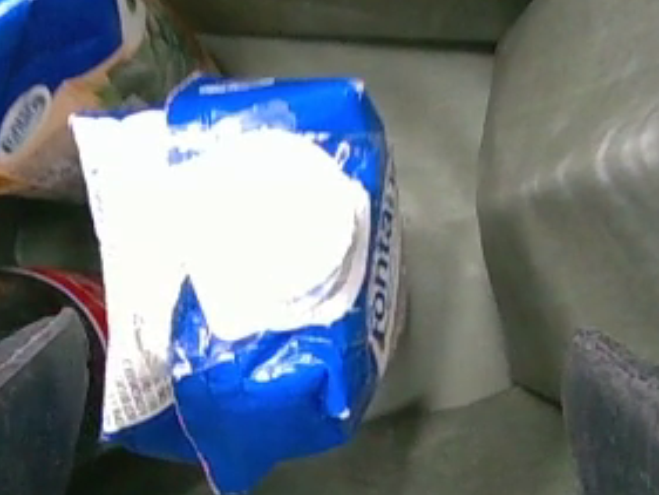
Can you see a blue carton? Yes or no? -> Yes.
